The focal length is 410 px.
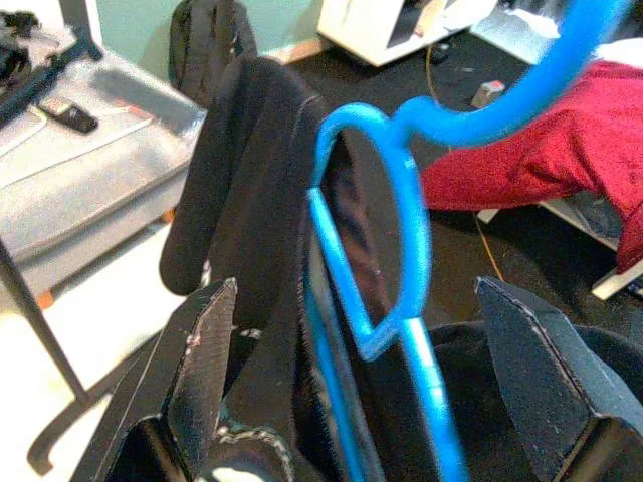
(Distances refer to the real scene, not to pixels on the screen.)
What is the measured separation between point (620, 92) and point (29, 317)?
1.475 m

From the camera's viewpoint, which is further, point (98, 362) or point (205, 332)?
point (98, 362)

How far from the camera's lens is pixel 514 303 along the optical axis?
0.295 ft

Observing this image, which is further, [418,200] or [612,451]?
[418,200]

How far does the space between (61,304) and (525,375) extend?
105.7 centimetres

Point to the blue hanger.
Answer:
[401, 202]

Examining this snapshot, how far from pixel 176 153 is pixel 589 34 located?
2.852ft

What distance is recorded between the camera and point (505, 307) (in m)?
0.094

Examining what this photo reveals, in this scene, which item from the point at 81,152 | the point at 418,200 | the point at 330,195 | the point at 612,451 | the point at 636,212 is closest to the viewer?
the point at 612,451

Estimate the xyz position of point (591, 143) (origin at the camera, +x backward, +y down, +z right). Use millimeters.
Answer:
(-1028, -238, 685)

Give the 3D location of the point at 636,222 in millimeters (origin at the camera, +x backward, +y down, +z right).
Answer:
(-978, -35, 760)

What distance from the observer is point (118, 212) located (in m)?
0.807

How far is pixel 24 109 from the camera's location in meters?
0.767

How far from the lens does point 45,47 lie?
88.2 cm

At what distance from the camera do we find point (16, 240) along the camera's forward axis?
657mm

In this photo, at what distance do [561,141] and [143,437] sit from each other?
121.4 centimetres

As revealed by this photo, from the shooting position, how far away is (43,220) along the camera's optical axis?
687 millimetres

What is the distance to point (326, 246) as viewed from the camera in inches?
6.15
